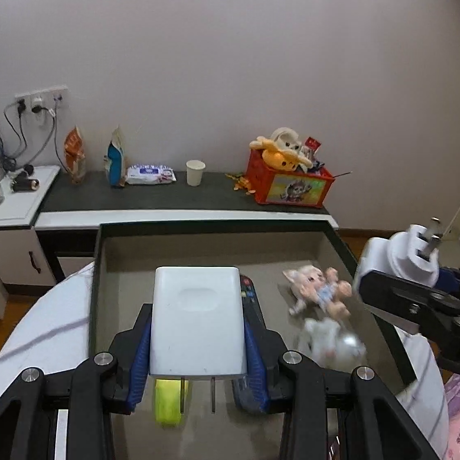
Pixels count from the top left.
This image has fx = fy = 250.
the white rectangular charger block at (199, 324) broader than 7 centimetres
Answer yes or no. no
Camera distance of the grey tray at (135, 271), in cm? 27.5 centimetres
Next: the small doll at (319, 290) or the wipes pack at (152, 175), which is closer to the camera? the small doll
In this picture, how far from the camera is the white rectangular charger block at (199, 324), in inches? 4.0 inches
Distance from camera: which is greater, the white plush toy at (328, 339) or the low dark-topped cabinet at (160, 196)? the low dark-topped cabinet
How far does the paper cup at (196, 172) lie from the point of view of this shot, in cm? 96.2 centimetres
